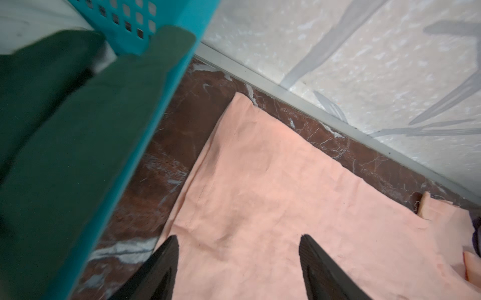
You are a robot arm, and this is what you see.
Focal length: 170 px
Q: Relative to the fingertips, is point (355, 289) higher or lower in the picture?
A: lower
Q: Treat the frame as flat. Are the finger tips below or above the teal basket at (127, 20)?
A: below
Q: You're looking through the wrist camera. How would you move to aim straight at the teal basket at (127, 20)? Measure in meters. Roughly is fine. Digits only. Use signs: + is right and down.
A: [-0.09, -0.11]
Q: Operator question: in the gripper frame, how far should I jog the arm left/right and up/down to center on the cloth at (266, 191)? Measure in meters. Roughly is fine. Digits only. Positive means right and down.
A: [0.03, 0.04]
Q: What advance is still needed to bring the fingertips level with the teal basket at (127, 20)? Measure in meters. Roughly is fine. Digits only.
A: 0.11
